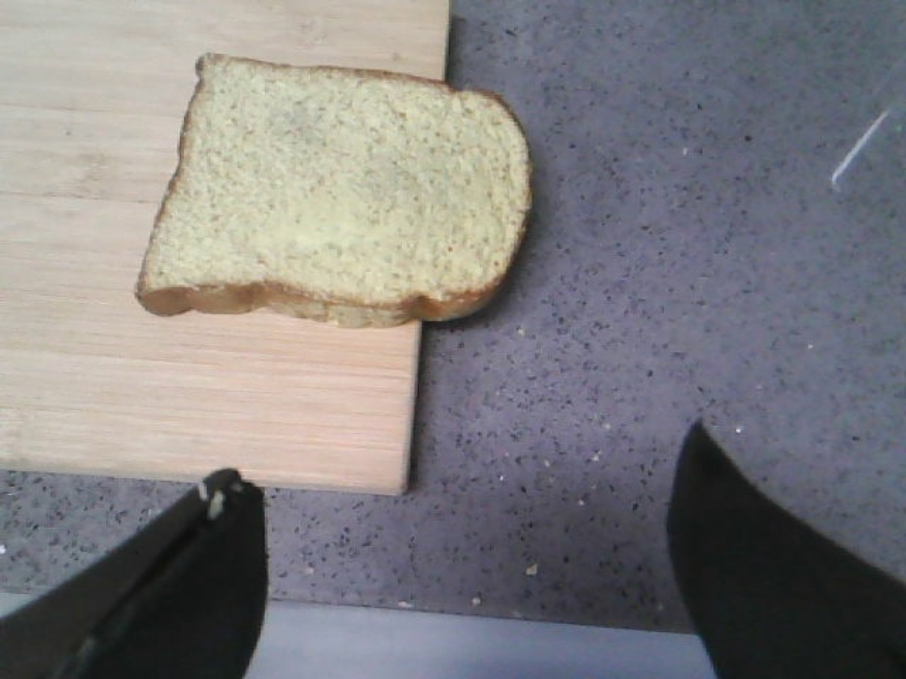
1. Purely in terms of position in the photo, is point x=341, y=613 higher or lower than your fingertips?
lower
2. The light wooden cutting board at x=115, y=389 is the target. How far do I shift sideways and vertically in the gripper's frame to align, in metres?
left by 0.126 m and down by 0.042 m
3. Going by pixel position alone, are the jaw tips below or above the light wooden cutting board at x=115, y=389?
below
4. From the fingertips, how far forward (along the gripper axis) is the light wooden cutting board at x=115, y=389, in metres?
0.133 m
